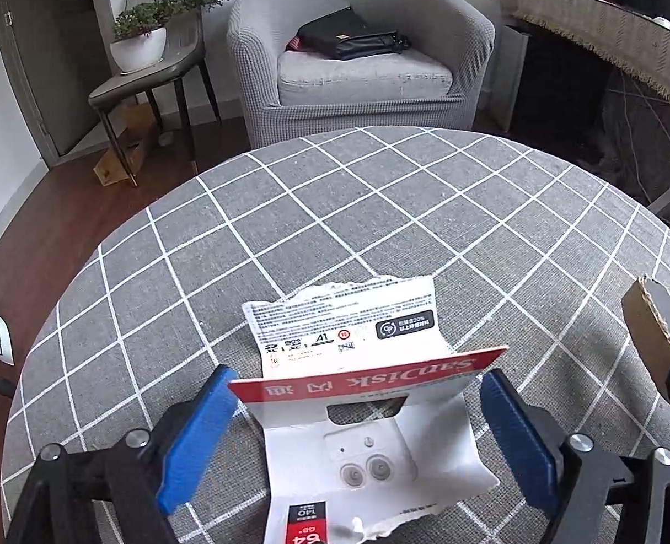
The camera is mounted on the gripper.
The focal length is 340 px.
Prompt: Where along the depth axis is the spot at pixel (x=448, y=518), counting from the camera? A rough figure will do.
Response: 0.09 metres

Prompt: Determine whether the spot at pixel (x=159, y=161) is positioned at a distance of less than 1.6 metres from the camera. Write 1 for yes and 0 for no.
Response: 1

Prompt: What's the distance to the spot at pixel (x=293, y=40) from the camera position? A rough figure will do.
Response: 1.00 metres

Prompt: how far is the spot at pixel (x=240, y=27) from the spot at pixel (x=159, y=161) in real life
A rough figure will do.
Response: 0.85 metres

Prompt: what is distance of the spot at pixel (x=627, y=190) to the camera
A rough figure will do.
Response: 0.96 metres

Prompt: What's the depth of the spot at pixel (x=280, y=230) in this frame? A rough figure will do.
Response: 0.18 metres

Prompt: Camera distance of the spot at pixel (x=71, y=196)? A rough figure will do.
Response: 1.24 metres

